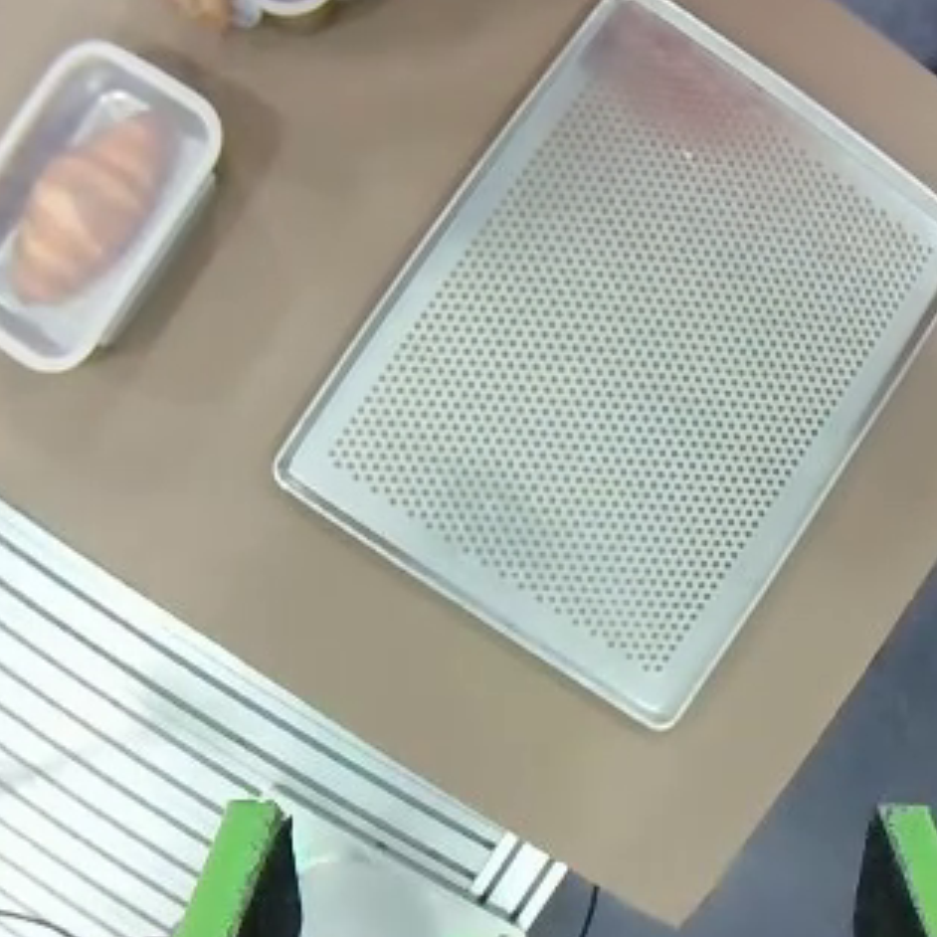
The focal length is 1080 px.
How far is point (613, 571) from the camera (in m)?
0.693
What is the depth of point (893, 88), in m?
0.696
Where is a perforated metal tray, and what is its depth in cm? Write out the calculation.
Position in the image: (634, 344)
Endpoints: (464, 607), (805, 95)
Size in pixels = sqrt((805 - 464)^2 + (607 - 95)^2) = 615 px
Real size ≈ 41.0 cm
Depth = focal length * real size / size in pixels = 1080 * 41.0 / 615 = 72.0 cm
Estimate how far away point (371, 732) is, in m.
0.683
